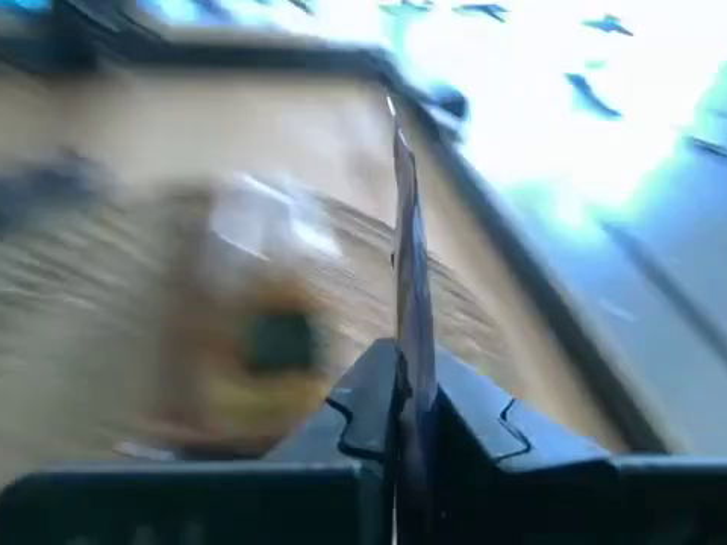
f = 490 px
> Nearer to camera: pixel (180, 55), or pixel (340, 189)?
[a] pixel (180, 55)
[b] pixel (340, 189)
[b] pixel (340, 189)
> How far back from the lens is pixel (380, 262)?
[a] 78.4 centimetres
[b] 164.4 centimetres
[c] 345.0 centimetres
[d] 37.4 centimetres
[d] 37.4 centimetres
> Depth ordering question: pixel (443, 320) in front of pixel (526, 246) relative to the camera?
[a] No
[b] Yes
[b] Yes
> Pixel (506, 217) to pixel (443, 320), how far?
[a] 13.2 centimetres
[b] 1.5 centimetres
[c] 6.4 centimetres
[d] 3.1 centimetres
[a] 13.2 centimetres
